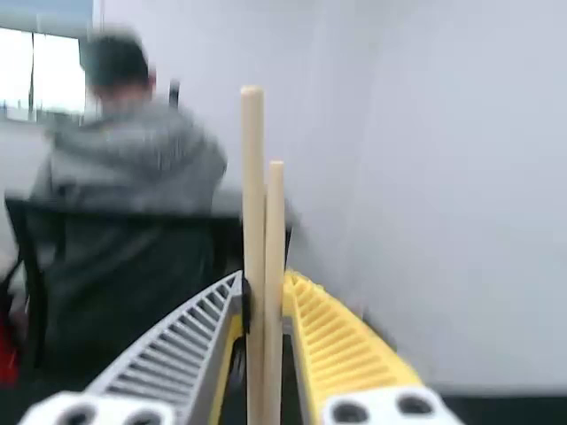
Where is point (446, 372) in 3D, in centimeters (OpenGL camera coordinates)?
(48.1, -46.1, -113.0)

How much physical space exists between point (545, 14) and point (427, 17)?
423 millimetres

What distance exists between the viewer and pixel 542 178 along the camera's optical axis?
37.62 inches

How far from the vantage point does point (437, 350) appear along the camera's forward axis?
1.17 meters

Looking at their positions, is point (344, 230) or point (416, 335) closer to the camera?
point (416, 335)

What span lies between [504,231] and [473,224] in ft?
0.31

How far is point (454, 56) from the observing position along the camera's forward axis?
1220 millimetres

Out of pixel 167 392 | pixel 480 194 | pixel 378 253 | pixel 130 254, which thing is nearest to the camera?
pixel 167 392

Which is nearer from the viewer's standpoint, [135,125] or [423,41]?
[135,125]

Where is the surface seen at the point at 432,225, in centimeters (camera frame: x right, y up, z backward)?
(48.9, -5.5, -124.3)

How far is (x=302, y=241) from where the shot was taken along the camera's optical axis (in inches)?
73.43

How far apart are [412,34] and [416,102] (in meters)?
0.24

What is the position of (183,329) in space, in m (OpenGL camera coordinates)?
(-0.022, -0.030, -0.099)

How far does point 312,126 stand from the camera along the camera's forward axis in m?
1.77

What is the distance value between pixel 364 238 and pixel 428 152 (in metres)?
0.43

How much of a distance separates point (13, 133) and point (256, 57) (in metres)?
1.15

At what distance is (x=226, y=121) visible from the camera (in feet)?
5.88

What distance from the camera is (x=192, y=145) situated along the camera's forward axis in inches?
38.14

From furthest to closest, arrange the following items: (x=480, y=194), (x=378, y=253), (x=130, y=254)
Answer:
(x=378, y=253) > (x=480, y=194) > (x=130, y=254)

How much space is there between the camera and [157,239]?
0.86 m

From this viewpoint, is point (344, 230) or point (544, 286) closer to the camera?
point (544, 286)

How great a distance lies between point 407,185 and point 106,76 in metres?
0.97

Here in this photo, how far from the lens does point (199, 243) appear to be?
89.7cm
